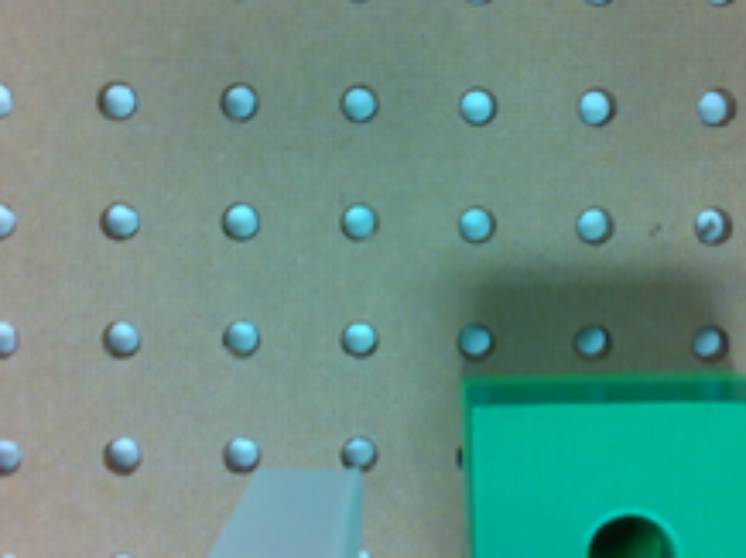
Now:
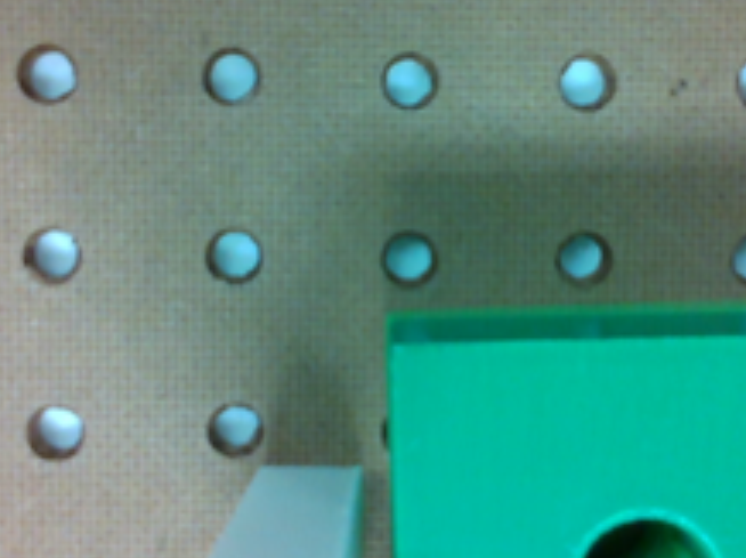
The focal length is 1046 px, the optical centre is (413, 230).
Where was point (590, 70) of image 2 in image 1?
[596, 216]
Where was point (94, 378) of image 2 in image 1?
[267, 420]
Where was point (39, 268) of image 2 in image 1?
[232, 347]
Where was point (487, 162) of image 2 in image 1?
[528, 278]
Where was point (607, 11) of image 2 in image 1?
[608, 180]
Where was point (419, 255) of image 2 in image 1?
[482, 338]
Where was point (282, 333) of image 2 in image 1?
[391, 391]
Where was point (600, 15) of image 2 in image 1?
[603, 182]
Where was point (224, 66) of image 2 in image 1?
[354, 215]
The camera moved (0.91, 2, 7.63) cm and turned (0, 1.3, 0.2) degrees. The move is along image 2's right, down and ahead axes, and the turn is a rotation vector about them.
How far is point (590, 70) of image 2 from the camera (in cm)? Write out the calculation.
Match in image 1: (596, 216)
Lens distortion: small
Without the rotation = (596, 216) rotated by (0, -1.3, -0.2) degrees = (572, 215)
Parallax in y = 215 - 70 = 145 px
Pixels from centre = 215 - 230 = -15 px
Depth = (focal length * move down - pixels from centre * move ahead) / parallax = (1046 * 2 - (-15) * 7.63) / 145 = (2092 - (-114.45)) / 145 = 2206.45 / 145 = 15.2 cm
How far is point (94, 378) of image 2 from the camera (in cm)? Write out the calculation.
Match in image 1: (267, 420)
Lens distortion: small
Without the rotation = (267, 420) rotated by (0, -1.3, -0.2) degrees = (243, 421)
Parallax in x = 243 - 94 = 149 px
Pixels from centre = 243 - 413 = -170 px
Depth = (focal length * move right - pixels from centre * move ahead) / parallax = (1046 * 0.91 - (-170) * 7.63) / 149 = (951.86 - (-1297.1)) / 149 = 2248.96 / 149 = 15.1 cm
